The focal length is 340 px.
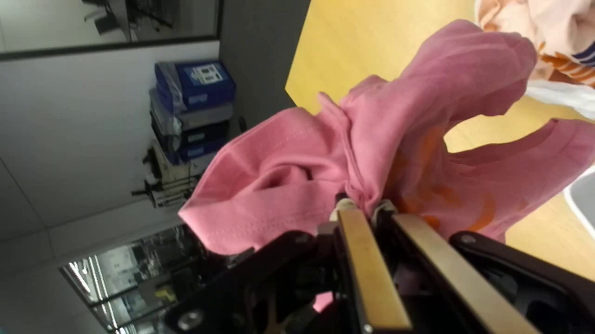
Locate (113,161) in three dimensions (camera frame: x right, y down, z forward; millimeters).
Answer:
(-2489, -103, 4579)

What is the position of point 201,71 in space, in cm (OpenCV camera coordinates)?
(-114.1, -114.4, 398.7)

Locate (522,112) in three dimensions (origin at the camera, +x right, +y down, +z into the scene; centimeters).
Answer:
(36.0, -9.1, 54.9)

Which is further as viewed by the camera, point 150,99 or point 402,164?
point 150,99

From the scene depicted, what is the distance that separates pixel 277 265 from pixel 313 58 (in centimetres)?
94.8

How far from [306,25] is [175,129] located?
3465 mm

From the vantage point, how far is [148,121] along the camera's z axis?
14.298 ft

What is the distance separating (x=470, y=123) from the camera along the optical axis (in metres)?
0.632

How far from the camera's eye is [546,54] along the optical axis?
40.2cm

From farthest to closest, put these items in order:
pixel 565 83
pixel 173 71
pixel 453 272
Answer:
pixel 173 71
pixel 565 83
pixel 453 272

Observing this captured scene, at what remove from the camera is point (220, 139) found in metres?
4.708

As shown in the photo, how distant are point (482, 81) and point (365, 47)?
0.696m

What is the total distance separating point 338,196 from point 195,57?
4.262 meters

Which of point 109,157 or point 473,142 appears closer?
point 473,142

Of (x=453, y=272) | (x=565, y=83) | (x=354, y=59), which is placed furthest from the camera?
(x=354, y=59)

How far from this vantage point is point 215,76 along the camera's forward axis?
4.003 meters

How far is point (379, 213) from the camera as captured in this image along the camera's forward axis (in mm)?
150

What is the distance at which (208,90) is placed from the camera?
151.39 inches

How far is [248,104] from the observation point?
12.695ft

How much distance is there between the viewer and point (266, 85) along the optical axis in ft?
10.983

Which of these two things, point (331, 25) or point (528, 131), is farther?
point (331, 25)

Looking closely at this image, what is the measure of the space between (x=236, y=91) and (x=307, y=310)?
13.480 ft

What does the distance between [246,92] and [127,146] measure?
74.55 inches
